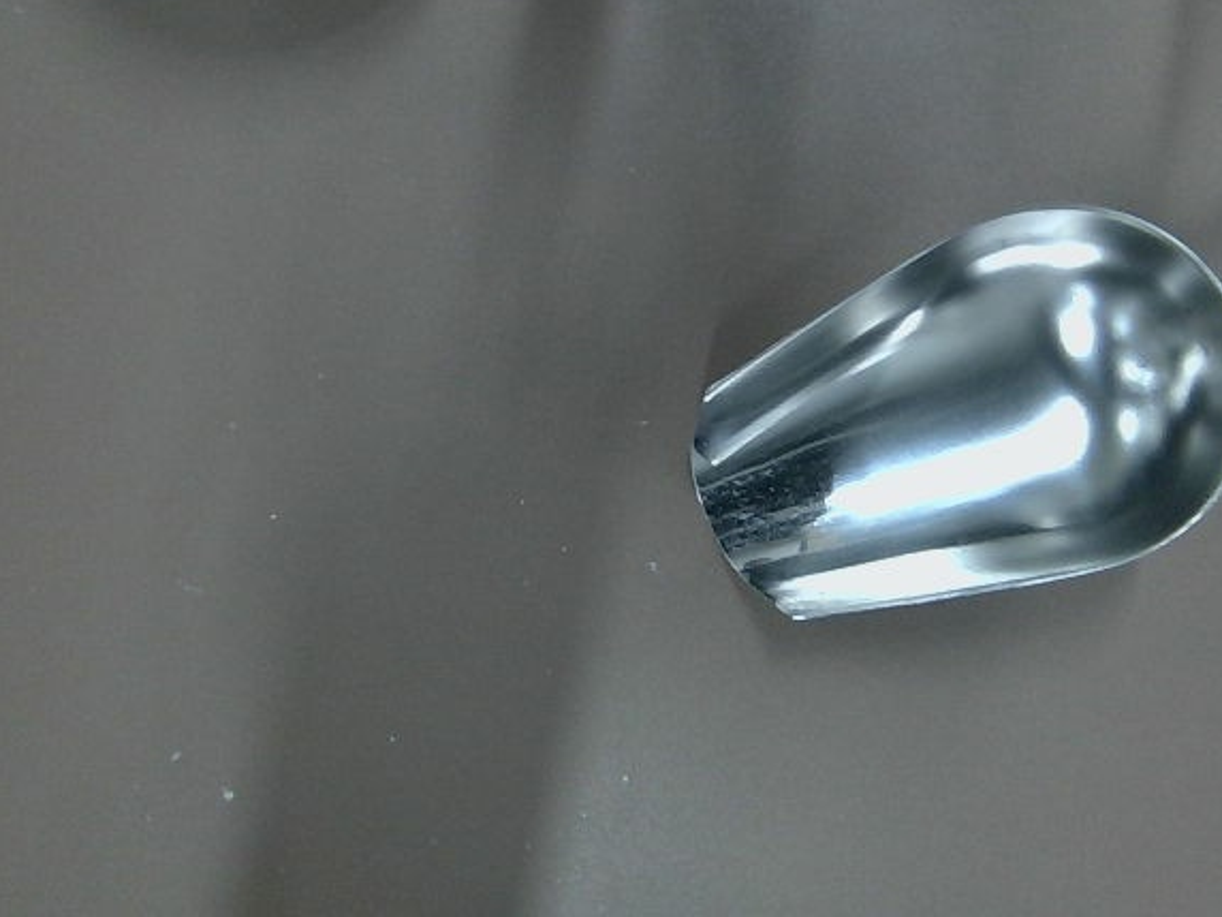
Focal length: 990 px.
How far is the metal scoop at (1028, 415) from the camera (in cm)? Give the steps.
True size ≈ 9.9 cm
Edges: (989, 221), (1061, 579)
Size in pixels = sqrt((1061 - 989)^2 + (579 - 221)^2) = 365 px
Depth = focal length * true size / size in pixels = 990 * 9.9 / 365 = 26.9 cm
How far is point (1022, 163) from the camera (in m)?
0.301
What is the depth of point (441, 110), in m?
0.302
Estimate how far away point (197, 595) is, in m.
0.296
